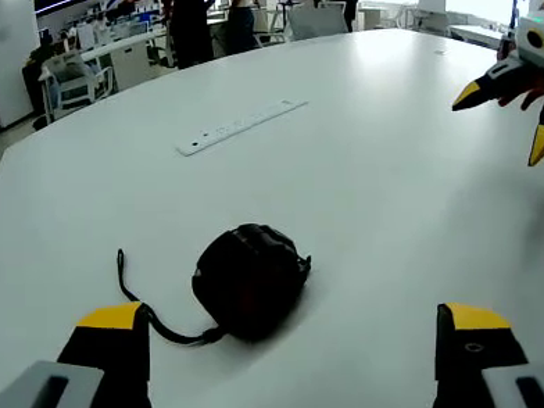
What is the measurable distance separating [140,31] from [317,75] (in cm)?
468.2

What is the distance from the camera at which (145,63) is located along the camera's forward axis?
2.635m

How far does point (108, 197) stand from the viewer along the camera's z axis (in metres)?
0.401

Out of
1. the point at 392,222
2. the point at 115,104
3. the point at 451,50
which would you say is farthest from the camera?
the point at 451,50

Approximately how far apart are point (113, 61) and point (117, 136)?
2598 mm

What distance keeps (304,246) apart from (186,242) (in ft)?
0.434

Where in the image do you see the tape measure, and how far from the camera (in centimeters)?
(250, 278), 19.6 centimeters

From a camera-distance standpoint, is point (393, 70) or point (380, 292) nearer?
point (380, 292)

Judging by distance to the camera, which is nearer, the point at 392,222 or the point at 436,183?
the point at 392,222

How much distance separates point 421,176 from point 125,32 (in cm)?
531.3

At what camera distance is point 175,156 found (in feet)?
1.562

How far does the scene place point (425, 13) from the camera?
13.138ft

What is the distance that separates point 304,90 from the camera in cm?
67.1

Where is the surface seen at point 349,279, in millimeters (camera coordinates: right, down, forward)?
(72, 74, 268)

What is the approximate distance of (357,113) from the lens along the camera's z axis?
0.548m

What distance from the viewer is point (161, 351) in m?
0.224

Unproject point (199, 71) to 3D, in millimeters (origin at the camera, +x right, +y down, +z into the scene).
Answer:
(-262, -448, 919)

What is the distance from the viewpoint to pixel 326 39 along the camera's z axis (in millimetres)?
1252
